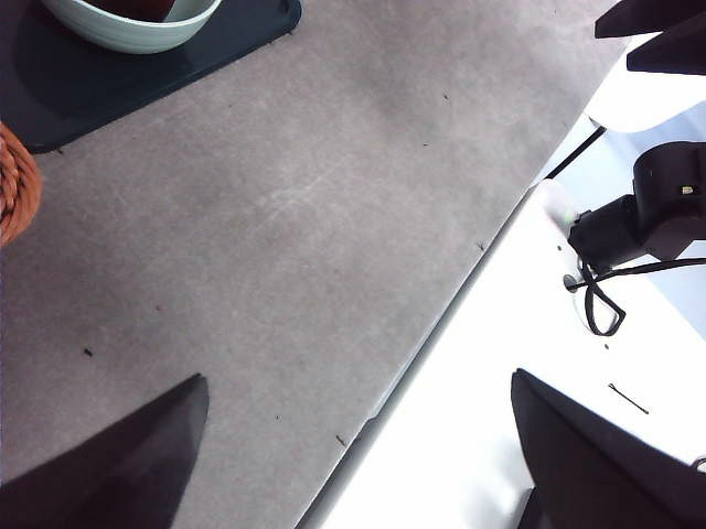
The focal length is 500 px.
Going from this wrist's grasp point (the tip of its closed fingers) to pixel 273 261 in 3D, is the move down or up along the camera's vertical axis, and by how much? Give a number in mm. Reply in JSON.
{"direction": "up", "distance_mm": 32}

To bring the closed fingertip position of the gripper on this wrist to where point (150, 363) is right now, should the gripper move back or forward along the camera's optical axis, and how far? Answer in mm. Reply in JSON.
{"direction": "forward", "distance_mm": 161}

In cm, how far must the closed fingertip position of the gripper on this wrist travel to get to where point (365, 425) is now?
23.3

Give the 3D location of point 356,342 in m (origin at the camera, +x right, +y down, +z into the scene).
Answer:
(-0.003, 0.055, 0.355)

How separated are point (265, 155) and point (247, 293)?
0.108 meters

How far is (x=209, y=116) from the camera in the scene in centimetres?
35.6

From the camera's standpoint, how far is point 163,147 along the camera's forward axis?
0.331 metres

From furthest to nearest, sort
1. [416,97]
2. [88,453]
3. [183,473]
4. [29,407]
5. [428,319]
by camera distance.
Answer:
[416,97]
[428,319]
[29,407]
[183,473]
[88,453]

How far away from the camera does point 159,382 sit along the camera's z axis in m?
0.283

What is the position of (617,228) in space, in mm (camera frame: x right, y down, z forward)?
(232, -33, 457)

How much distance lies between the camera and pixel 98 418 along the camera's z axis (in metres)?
0.264

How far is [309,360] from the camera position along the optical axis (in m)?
0.333

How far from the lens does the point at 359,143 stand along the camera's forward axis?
0.420 metres

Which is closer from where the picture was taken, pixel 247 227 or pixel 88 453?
pixel 88 453

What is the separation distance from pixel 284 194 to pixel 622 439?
308 mm

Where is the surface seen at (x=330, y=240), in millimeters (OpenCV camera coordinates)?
(-23, -18, 373)

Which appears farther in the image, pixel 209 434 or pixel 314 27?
pixel 314 27

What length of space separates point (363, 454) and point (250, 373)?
0.092 metres

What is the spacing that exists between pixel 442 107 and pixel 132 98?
0.284m

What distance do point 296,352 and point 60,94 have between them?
215mm

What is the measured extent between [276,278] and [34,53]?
20.1 centimetres

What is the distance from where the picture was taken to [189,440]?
0.110m

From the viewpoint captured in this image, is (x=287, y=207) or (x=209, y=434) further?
(x=287, y=207)

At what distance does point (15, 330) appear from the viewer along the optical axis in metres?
0.258

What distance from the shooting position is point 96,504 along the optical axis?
3.12 inches

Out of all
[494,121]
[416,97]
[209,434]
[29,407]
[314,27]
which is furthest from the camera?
[494,121]

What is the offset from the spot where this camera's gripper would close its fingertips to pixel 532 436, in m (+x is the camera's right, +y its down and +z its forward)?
(0.036, 0.007, -0.016)
